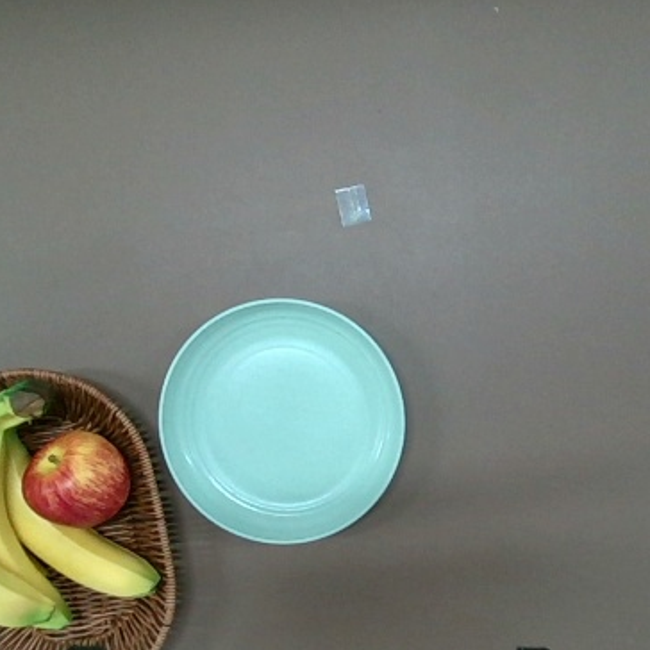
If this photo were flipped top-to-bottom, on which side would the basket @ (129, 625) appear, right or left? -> Left
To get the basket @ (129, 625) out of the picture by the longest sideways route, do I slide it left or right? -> Right
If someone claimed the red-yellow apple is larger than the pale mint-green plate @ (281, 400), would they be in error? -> Yes
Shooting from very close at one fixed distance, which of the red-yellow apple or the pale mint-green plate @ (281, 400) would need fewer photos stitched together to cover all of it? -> The red-yellow apple
